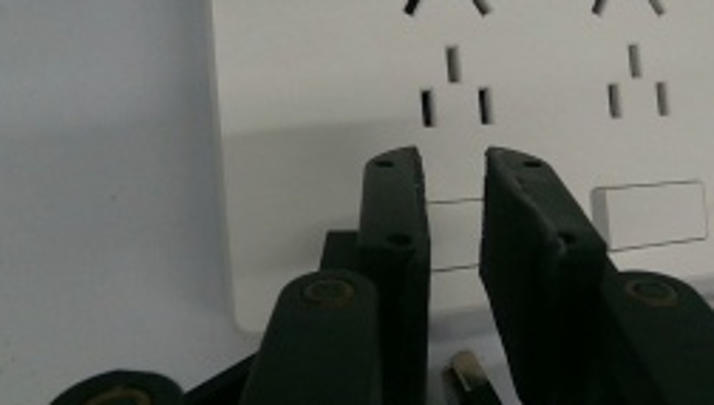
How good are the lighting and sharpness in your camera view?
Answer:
The image is dim and somewhat soft and grainy.
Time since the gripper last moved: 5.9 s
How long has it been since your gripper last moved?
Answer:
5.9 seconds
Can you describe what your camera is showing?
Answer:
Two dark gripper fingers reach toward a white panel with socket slots and rectangular switches, set against a pale grey surface.
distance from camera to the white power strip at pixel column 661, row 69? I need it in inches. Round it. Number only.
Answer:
5
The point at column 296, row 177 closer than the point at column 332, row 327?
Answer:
No.
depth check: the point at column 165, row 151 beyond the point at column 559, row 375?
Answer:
Yes.
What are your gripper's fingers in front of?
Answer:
A white socket panel
